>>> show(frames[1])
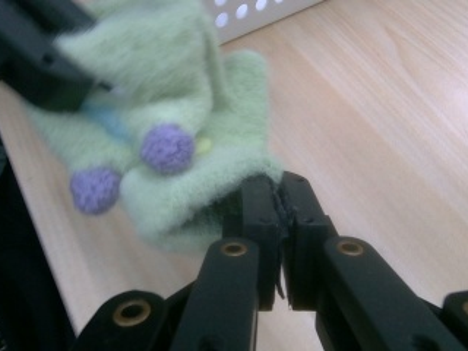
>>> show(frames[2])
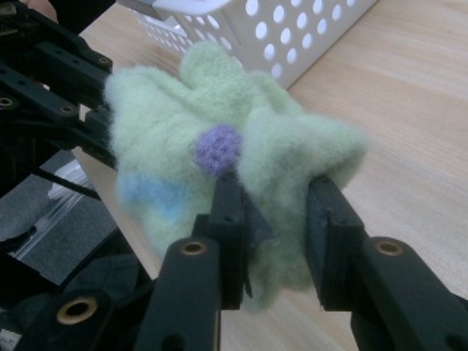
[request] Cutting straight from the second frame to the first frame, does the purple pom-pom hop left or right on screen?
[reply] Left
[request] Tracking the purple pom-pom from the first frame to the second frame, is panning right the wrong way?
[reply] No
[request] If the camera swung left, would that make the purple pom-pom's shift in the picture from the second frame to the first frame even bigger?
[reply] No
